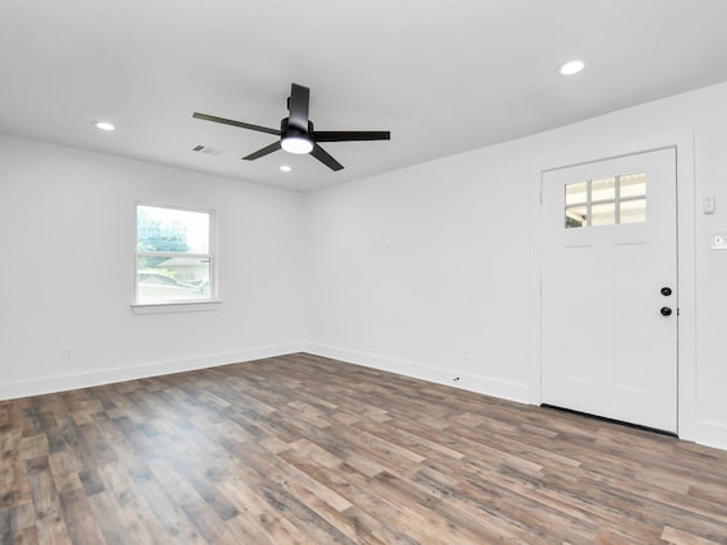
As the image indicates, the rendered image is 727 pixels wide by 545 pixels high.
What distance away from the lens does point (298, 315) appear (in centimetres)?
624

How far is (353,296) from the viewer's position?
551 cm

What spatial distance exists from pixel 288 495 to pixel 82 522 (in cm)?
99

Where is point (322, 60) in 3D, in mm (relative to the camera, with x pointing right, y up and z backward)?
(-255, 1335, -2445)

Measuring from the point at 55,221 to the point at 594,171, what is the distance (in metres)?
5.32

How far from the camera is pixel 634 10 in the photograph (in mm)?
1953

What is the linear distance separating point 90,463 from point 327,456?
1524 millimetres

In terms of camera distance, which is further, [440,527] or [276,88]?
[276,88]

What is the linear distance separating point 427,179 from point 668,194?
235 cm

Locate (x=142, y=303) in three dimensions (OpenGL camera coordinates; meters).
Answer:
(-2.65, -0.37, -4.70)

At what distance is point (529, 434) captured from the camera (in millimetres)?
2937

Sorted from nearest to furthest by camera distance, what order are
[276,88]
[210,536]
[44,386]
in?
[210,536] < [276,88] < [44,386]

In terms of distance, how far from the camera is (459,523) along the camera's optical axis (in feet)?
6.22

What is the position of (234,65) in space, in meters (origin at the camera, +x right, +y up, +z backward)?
(-0.83, 1.34, -2.52)

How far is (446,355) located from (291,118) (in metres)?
3.01

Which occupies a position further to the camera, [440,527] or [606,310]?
[606,310]

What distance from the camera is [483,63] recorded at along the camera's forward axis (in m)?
2.47

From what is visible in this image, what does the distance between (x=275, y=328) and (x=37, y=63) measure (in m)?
4.15

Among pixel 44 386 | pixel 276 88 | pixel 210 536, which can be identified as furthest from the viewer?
pixel 44 386

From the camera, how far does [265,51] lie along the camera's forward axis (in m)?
2.36

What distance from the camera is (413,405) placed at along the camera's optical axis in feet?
12.0

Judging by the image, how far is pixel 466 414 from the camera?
339 centimetres

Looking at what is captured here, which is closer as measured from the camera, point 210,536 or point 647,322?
point 210,536
